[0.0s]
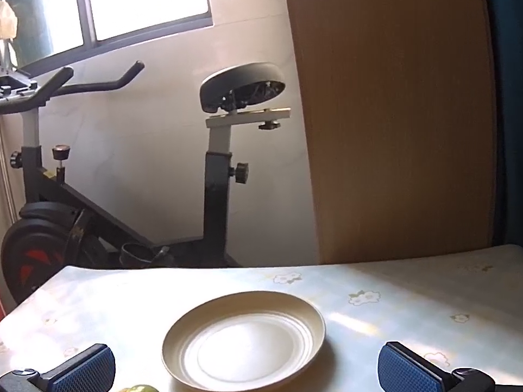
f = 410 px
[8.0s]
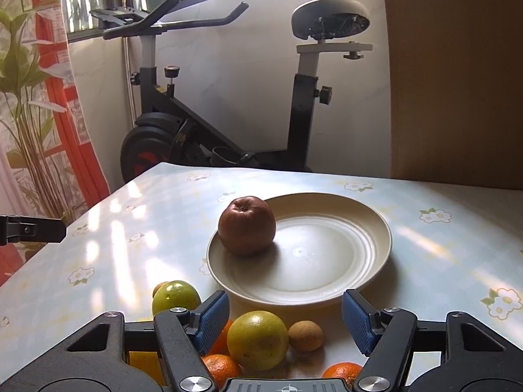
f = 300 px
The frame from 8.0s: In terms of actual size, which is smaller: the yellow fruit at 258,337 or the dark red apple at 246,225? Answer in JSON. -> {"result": "yellow fruit"}
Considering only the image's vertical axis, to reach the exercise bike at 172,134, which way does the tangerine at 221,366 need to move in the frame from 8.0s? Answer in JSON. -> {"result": "up"}
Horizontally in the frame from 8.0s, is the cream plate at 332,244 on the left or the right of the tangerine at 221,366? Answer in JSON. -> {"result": "right"}
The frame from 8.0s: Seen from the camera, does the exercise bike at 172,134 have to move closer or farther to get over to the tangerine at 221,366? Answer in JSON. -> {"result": "closer"}
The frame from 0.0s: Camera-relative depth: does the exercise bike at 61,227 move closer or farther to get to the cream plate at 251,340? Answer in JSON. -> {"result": "closer"}
